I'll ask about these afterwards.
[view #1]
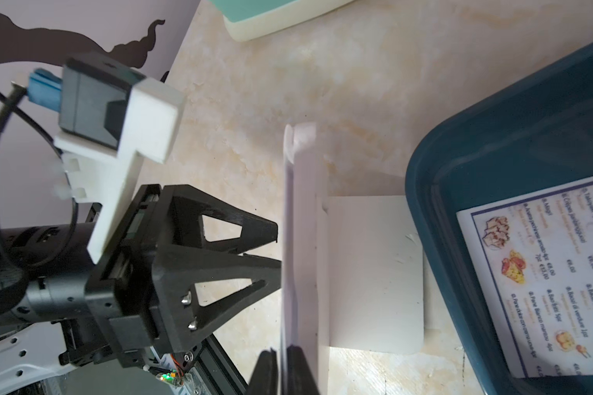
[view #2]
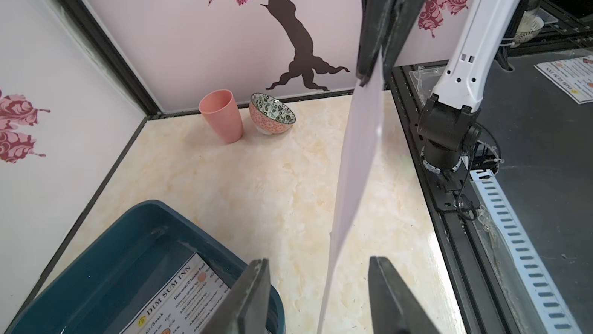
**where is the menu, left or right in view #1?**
Right

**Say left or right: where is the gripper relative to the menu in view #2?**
Right

